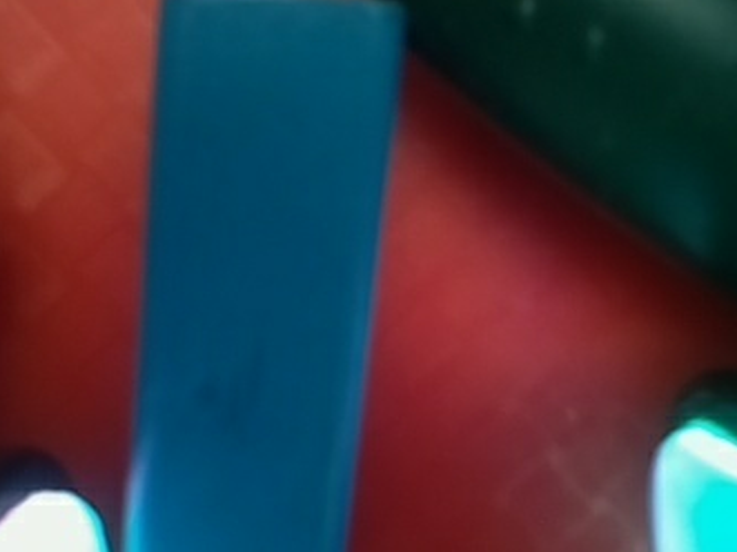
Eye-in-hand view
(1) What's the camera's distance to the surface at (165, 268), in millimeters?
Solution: That's 63 millimeters.
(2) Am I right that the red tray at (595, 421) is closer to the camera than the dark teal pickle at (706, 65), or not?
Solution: No.
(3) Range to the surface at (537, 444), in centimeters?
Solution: Approximately 8.8 centimeters.
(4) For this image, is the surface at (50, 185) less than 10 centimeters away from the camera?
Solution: Yes.
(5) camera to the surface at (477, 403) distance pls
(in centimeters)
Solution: Depth: 8.7 centimeters.
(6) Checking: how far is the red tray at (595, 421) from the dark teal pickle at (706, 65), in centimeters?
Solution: I get 4.3 centimeters.
